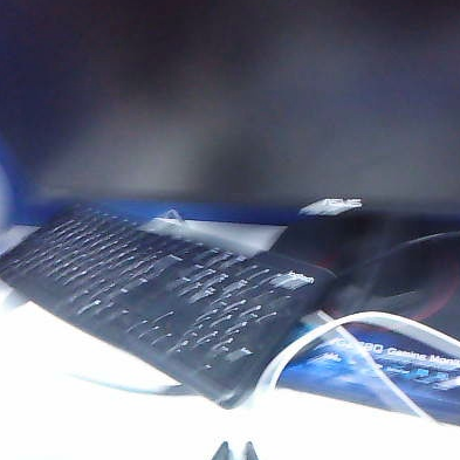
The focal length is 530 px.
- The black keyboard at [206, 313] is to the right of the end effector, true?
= no
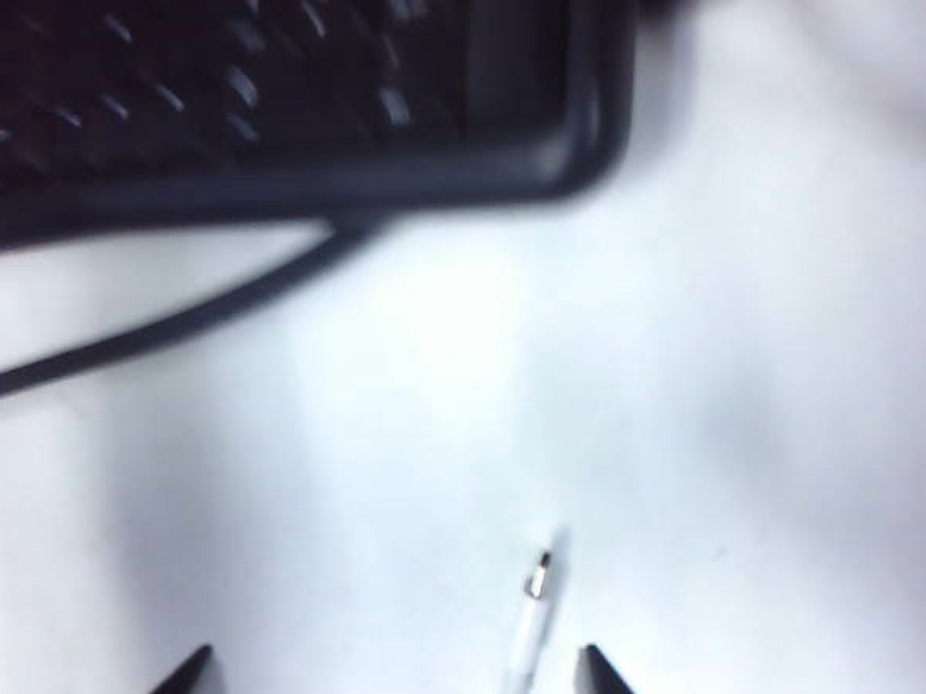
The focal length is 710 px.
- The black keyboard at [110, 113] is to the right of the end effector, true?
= no
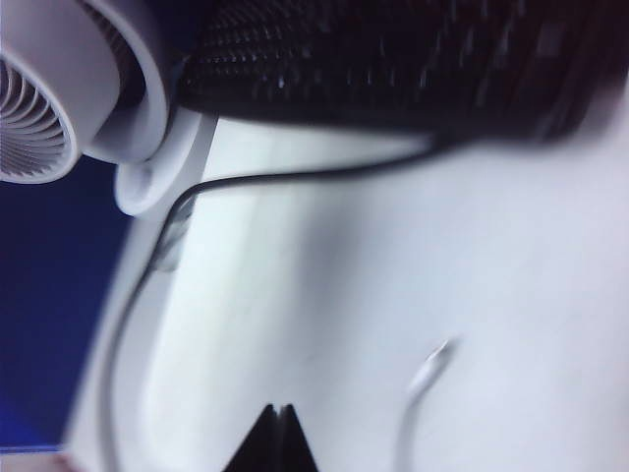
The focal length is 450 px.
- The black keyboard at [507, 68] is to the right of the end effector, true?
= yes
